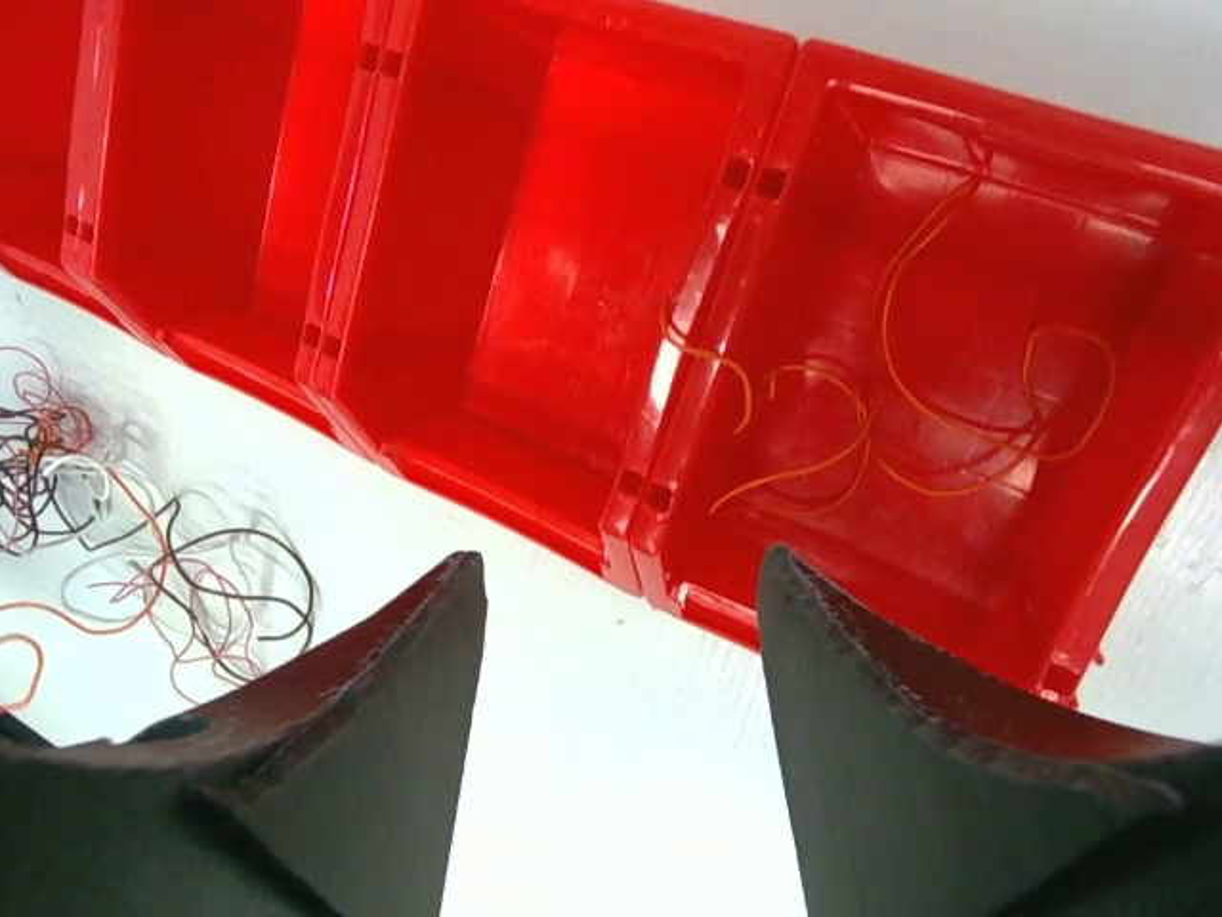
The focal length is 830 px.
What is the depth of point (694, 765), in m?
0.337
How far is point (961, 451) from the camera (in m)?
0.272
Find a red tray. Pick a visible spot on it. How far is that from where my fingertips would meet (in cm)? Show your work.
Where the fingertips would meet: at (620, 565), depth ≈ 14.9 cm
Red tray: at (1135, 237), depth ≈ 24.2 cm
Ahead = object depth - fingertip depth = 24.2 - 14.9 = 9.3 cm
Right of the fingertips ≈ 15.1 cm
Down from the fingertips ≈ -8.5 cm
Total distance = √(ahead² + right² + down²) = √(9.3² + 15.1² + (-8.5)²) = 19.7 cm
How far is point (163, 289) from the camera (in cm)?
33.7
